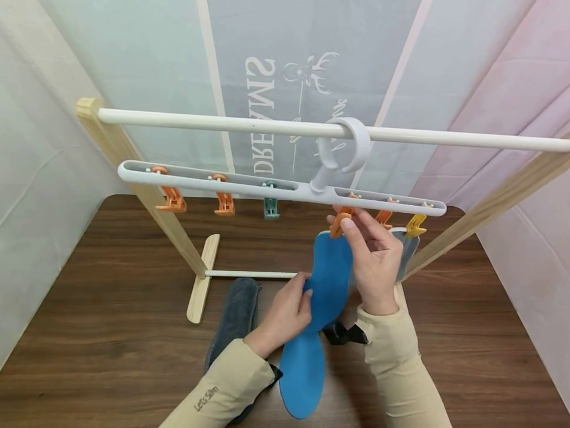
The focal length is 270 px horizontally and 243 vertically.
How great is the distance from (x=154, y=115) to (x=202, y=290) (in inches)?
17.48

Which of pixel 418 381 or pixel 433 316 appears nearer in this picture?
pixel 418 381

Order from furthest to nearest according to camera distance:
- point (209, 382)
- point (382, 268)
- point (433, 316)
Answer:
point (433, 316)
point (209, 382)
point (382, 268)

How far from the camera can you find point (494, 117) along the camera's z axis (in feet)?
1.724

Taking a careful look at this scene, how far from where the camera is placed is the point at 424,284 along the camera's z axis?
0.609 metres

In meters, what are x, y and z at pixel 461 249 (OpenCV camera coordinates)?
(0.463, 0.102, 0.695)

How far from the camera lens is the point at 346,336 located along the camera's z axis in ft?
1.113

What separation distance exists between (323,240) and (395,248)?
0.324ft

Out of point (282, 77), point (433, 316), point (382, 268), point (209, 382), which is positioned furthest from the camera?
point (433, 316)

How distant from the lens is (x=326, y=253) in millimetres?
389

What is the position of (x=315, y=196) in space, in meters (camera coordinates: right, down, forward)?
(0.034, -0.021, 0.297)

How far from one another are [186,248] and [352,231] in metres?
0.293

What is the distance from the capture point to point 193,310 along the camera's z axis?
552 mm

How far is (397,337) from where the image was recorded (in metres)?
0.312

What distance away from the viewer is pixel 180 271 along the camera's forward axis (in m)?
0.625

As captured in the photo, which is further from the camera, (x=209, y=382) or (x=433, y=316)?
(x=433, y=316)

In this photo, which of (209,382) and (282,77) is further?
(282,77)

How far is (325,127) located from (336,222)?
149mm

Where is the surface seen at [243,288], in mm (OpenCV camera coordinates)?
(-87, 174, 582)

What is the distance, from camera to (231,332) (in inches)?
20.73

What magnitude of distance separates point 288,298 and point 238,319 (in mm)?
189

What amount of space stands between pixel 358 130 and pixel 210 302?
1.636 feet

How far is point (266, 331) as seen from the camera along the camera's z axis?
0.378 m
